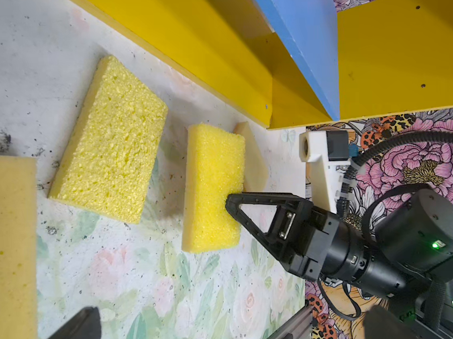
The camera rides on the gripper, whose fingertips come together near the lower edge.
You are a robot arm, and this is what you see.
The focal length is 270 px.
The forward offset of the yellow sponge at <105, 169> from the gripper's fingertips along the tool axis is 5 inches.
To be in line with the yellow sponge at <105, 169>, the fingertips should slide 4 inches to the left.
